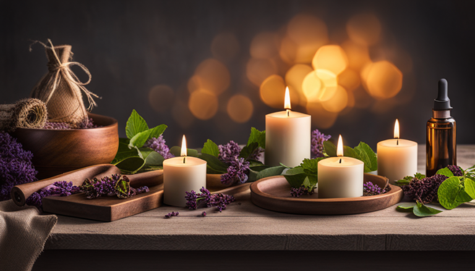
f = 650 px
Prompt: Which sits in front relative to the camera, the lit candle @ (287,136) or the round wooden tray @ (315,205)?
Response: It looks like the round wooden tray is nearer.

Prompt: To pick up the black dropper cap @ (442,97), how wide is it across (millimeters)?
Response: That'd be about 19 mm.

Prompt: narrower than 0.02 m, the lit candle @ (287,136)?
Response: no

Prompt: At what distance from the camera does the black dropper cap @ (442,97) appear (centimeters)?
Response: Depth: 77.9 cm.

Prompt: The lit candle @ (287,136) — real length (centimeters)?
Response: Somewhere around 9.7 cm.

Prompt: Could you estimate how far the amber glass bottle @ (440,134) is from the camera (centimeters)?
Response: Maybe 78.2 cm.

